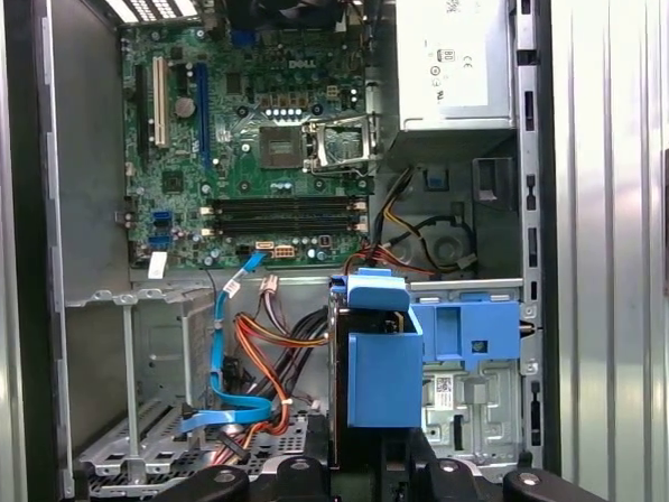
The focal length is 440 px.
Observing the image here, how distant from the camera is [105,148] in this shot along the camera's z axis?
40.8 cm

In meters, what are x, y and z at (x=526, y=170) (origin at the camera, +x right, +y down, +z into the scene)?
(0.129, -0.054, 0.298)

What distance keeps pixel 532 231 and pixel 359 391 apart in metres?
0.23

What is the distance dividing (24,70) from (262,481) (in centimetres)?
31.1

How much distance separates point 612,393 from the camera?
18.47 inches

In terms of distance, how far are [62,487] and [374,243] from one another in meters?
0.30

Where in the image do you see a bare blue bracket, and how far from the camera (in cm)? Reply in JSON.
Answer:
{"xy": [467, 329], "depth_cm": 29.4}

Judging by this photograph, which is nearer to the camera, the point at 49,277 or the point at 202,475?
the point at 202,475

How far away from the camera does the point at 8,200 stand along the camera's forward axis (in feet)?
1.51

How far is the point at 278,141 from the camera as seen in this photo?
0.45 meters

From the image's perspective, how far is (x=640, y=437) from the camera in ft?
1.54

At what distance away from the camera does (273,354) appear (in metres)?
0.42

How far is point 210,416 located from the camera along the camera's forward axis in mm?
282

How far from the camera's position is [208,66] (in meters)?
0.45

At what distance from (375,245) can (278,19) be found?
0.21 meters

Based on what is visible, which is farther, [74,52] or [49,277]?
[74,52]

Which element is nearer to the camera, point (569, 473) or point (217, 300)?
point (217, 300)

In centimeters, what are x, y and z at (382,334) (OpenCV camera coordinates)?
(1.3, 2.3, 12.0)
